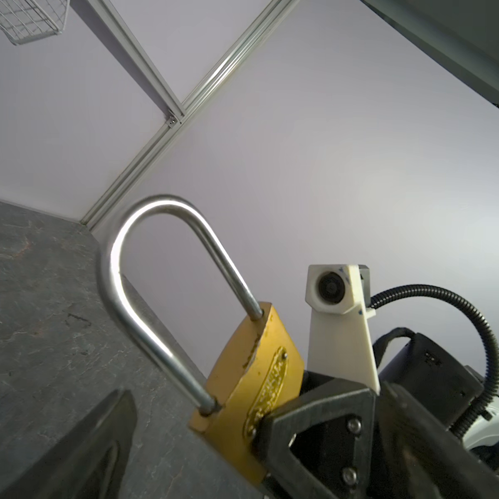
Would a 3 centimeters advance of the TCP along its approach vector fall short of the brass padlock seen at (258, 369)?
nope
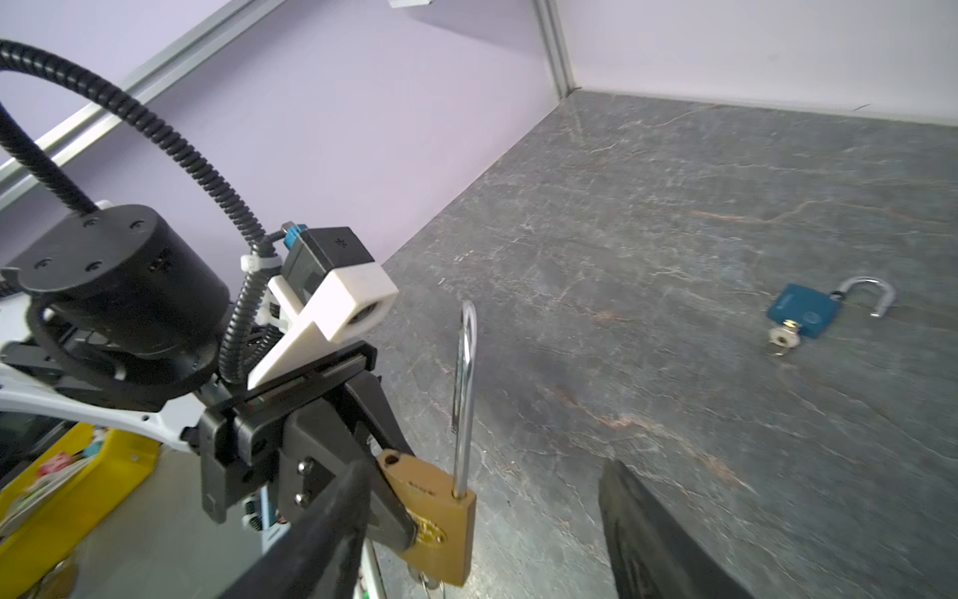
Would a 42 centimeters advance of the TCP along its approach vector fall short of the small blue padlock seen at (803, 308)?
nope
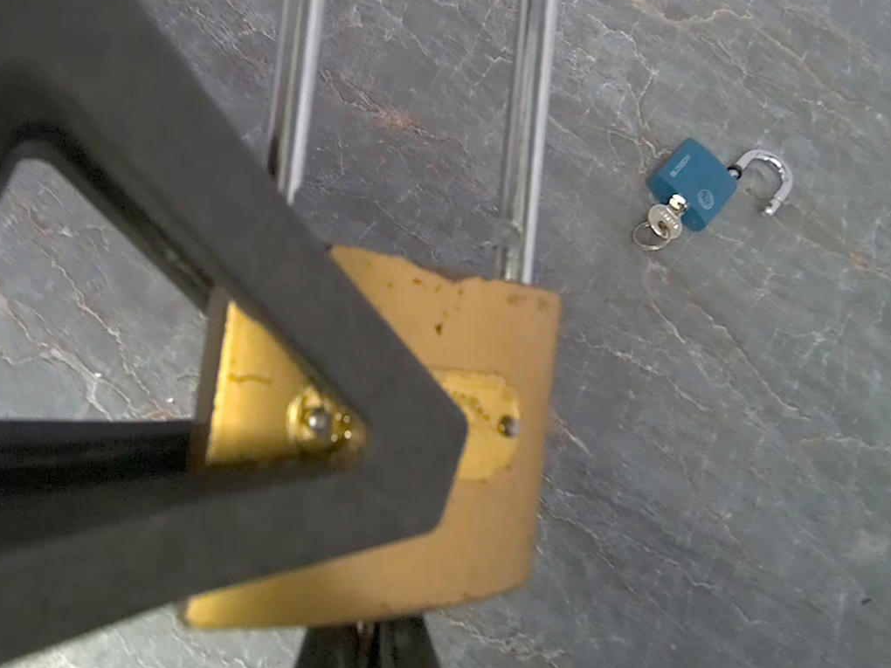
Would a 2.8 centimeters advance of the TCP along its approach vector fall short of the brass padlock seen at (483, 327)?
nope
